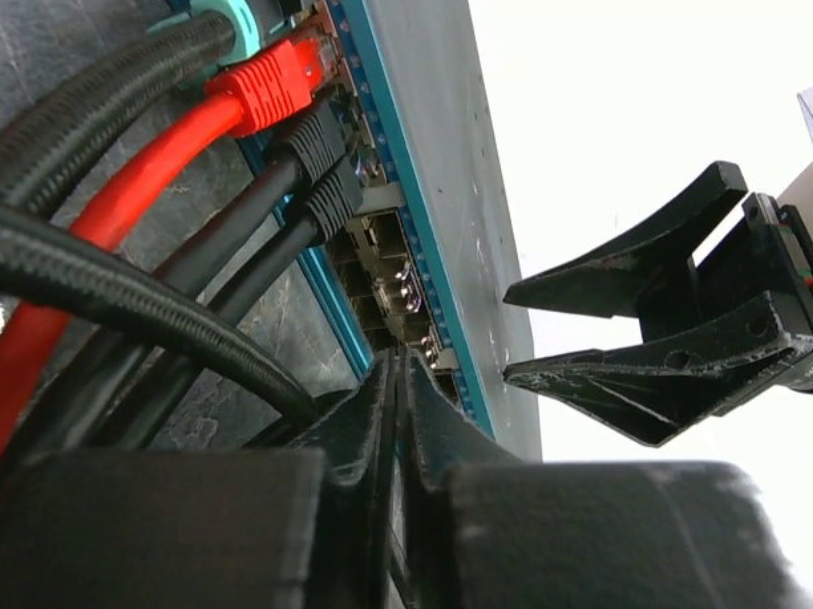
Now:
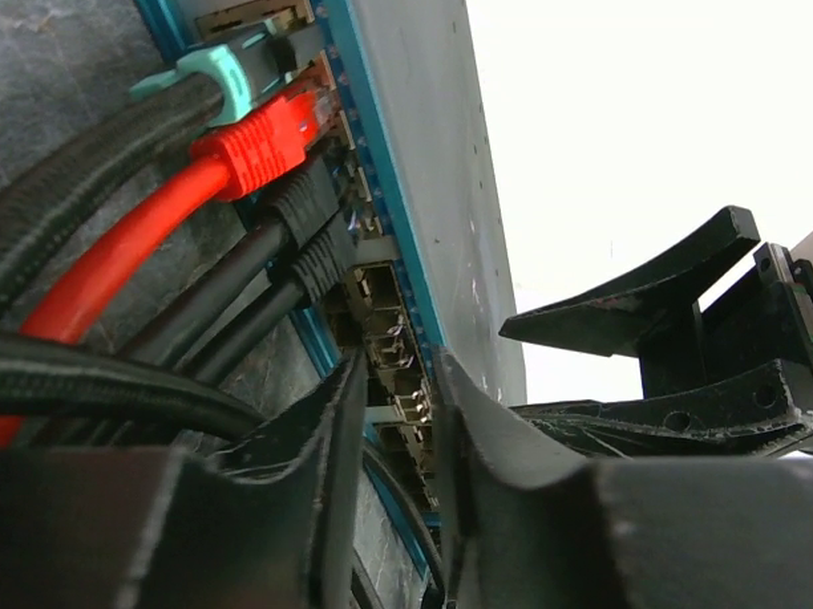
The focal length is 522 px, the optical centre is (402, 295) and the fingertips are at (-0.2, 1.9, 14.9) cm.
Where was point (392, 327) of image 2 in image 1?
[400, 272]
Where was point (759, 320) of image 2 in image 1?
[748, 260]
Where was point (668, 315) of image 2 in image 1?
[664, 271]
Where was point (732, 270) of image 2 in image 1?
[723, 222]
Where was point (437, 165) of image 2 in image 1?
[438, 121]
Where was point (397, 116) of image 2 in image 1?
[398, 64]
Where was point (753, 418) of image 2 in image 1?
[747, 347]
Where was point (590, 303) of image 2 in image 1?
[589, 264]
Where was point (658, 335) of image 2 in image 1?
[655, 293]
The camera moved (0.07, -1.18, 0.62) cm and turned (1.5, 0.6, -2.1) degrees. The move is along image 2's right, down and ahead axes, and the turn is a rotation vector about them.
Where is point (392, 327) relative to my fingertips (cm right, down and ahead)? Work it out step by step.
Match in image 1: (400, 272)
Lens distortion: small
Corrected for the turn = (400, 272) rotated by (-1.5, -0.6, 2.1) degrees = (395, 286)
Disparity in y = 286 - 327 = -41 px
Pixels from centre = 286 - 295 = -9 px
Depth = (focal length * move down - pixels from centre * move ahead) / disparity = (522 * (-1.18) - (-9) * 0.62) / (-41) = (-615.96 - (-5.58)) / (-41) = -610.38 / (-41) = 14.9 cm
Right of the camera = (x - centre x) * depth / focal length = (392 - 402) * 14.9 / 522 = -0.3 cm
Down from the camera = (y - centre y) * depth / focal length = (327 - 295) * 14.9 / 522 = 0.9 cm
Offset = (right, down, depth) - fingertips = (-0.3, 0.9, 14.9) - (-0.2, 1.9, 14.9) = (-0.1, -1.0, 0.0) cm
Between the fingers? maybe
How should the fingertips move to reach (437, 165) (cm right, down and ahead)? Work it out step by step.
Match in image 1: (438, 121)
Lens distortion: small
Corrected for the turn = (438, 121) rotated by (-1.5, -0.6, 2.1) degrees = (438, 137)
Disparity in y = 137 - 165 = -28 px
Pixels from centre = 137 - 295 = -158 px
Depth = (focal length * move down - pixels from centre * move ahead) / disparity = (522 * (-1.18) - (-158) * 0.62) / (-28) = (-615.96 - (-97.96)) / (-28) = -518 / (-28) = 18.5 cm
Right of the camera = (x - centre x) * depth / focal length = (437 - 402) * 18.5 / 522 = 1.2 cm
Down from the camera = (y - centre y) * depth / focal length = (165 - 295) * 18.5 / 522 = -4.6 cm
Offset = (right, down, depth) - fingertips = (1.2, -4.6, 18.5) - (-0.2, 1.9, 14.9) = (1.4, -6.5, 3.6) cm
Between the fingers? no
